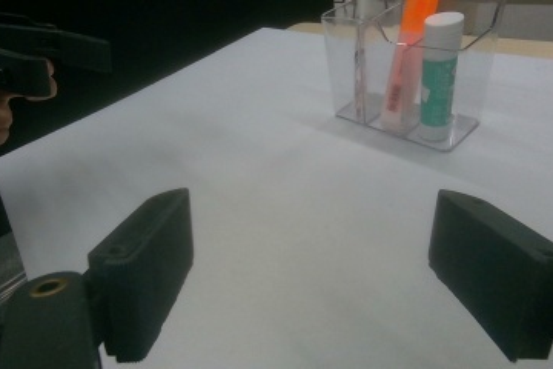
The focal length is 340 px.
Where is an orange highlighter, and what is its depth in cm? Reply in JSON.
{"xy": [400, 82], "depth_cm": 26.8}
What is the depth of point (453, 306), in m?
0.18
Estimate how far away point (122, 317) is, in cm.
5.5
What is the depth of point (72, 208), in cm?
32.7
